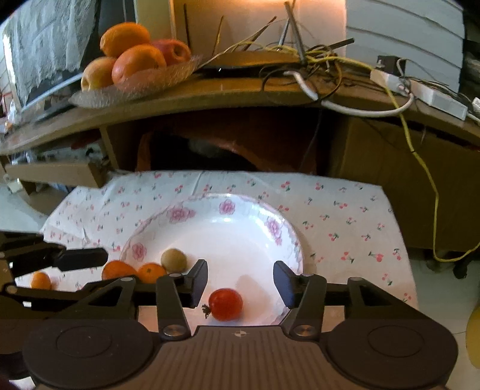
(1) Measure the straight-line distance from the dark red tomato near (x=225, y=302) to the white flowered plate near (x=239, y=233). Answer in a sentence.
Solution: The straight-line distance between the dark red tomato near (x=225, y=302) and the white flowered plate near (x=239, y=233) is 8.8 cm.
(2) The dark red tomato: how wide? Answer in a sentence.
Solution: The breadth of the dark red tomato is about 2.8 cm.
